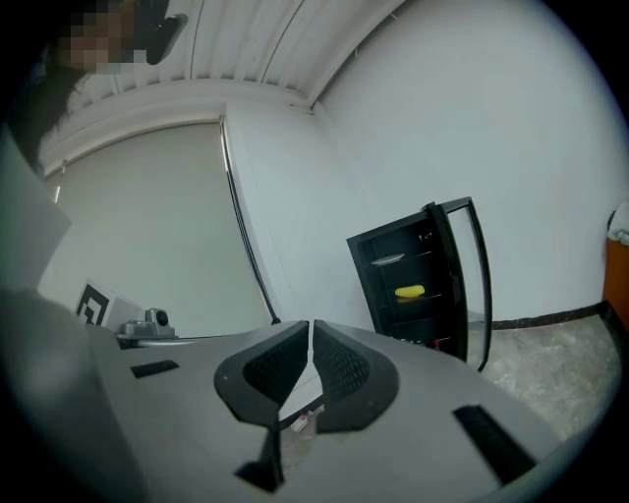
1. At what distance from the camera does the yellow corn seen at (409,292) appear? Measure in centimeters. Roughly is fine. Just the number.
66
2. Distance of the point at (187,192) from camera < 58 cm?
no
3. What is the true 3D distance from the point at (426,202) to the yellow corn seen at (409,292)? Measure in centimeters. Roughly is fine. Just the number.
72
